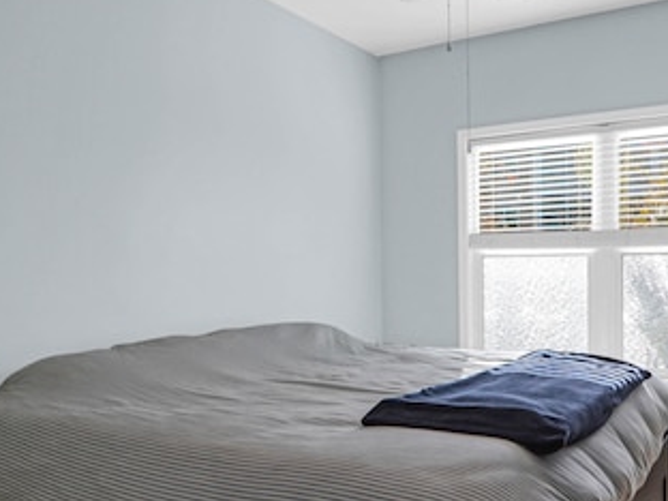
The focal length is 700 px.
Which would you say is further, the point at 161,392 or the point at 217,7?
the point at 217,7

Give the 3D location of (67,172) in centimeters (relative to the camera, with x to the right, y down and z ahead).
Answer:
(-102, -30, 294)

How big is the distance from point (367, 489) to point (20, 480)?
115 centimetres

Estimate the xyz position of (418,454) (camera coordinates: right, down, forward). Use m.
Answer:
(0.19, 0.45, 1.49)

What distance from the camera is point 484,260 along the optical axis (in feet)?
14.3

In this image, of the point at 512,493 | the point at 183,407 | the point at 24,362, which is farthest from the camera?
the point at 24,362

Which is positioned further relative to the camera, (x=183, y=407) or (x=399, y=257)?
(x=399, y=257)

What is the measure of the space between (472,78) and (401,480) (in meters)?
3.41

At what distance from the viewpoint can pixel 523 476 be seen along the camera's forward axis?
1410mm

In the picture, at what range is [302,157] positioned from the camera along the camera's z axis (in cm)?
412

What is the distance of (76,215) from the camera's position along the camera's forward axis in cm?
295

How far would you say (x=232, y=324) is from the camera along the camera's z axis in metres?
3.61

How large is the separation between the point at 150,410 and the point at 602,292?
8.84 feet

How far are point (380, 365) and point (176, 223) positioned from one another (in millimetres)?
1154

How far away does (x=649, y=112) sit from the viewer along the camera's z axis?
365cm

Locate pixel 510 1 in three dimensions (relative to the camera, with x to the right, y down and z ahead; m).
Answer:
(0.95, -1.32, 3.72)

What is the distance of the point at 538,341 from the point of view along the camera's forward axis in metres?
4.11

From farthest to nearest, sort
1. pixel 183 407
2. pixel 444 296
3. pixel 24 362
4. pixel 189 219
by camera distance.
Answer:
1. pixel 444 296
2. pixel 189 219
3. pixel 24 362
4. pixel 183 407

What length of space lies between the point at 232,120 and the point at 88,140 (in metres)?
0.84

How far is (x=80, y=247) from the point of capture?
2.96 m

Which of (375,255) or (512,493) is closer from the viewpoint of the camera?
(512,493)

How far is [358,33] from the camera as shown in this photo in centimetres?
435

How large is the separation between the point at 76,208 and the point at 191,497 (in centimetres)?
165
